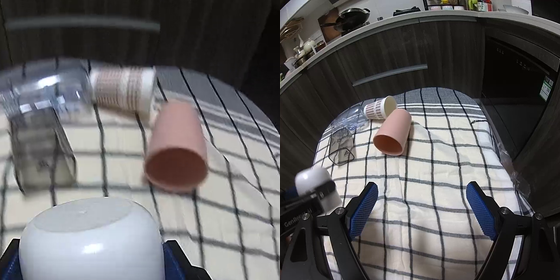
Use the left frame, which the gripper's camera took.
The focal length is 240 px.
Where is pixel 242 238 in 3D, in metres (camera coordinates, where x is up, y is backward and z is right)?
(-0.112, -0.260, 0.130)

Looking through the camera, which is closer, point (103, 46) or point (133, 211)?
point (133, 211)

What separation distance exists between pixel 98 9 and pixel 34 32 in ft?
0.848

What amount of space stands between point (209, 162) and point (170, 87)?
17.3 centimetres

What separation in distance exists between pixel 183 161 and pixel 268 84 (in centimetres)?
73.5

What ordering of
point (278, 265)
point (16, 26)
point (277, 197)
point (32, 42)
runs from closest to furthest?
point (278, 265) → point (277, 197) → point (16, 26) → point (32, 42)

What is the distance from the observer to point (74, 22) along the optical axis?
2.667 ft

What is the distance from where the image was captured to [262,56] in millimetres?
839

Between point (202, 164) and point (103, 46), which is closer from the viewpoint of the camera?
point (202, 164)

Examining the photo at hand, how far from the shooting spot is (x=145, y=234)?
0.304 feet

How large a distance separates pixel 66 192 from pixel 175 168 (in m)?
0.133

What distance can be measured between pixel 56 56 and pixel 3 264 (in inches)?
37.93

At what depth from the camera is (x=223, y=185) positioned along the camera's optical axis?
0.310 m

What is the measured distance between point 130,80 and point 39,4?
0.672 metres

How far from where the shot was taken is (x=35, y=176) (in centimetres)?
26.8

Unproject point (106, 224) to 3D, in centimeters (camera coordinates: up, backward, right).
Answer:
(-3.2, -8.9, -1.2)

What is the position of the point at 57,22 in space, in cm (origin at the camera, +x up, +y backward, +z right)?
(45.7, -80.3, -28.2)

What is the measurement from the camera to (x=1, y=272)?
0.071 metres

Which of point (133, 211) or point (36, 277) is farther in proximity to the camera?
point (133, 211)

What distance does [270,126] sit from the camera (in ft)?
1.411

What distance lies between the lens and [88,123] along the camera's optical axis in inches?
13.69

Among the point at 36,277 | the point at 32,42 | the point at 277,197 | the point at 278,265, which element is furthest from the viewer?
the point at 32,42

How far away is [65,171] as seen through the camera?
0.281 m
